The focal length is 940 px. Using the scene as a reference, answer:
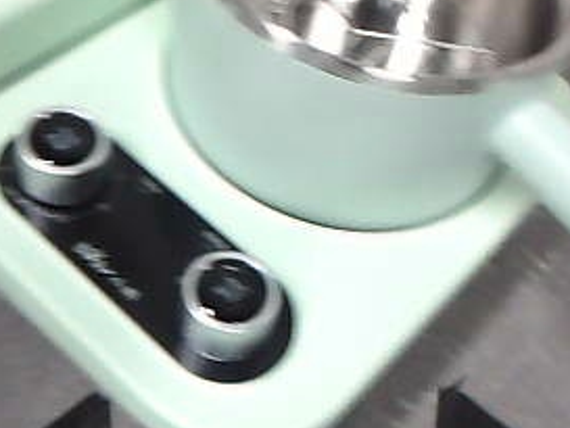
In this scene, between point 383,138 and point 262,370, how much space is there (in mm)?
90

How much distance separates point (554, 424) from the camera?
1.316 feet

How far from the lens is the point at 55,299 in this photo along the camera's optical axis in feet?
1.084

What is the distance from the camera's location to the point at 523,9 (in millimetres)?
373

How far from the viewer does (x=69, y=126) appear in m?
0.348

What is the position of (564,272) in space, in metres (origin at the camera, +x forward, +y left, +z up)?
(0.451, -0.133, -0.028)

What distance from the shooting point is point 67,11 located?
38.2 centimetres

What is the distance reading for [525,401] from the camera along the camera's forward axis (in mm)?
405

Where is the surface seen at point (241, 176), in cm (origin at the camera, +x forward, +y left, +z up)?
(36.5, 1.7, 1.5)

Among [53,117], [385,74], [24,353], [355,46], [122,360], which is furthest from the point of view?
[355,46]

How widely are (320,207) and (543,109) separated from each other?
0.292ft

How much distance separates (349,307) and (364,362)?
0.072ft

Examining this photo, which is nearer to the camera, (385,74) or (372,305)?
(385,74)

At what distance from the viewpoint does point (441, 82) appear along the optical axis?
304 millimetres

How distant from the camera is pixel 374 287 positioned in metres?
0.357

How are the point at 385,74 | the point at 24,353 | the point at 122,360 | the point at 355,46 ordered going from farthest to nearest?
the point at 355,46
the point at 24,353
the point at 122,360
the point at 385,74

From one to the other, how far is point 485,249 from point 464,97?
89 mm

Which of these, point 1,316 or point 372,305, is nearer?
point 372,305

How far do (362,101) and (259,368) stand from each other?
98 millimetres

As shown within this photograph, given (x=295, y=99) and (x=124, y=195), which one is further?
(x=124, y=195)

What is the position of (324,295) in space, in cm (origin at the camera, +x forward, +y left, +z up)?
(35.0, -1.5, -3.0)

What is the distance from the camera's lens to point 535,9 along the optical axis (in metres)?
0.366

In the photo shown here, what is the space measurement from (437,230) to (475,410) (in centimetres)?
26.8
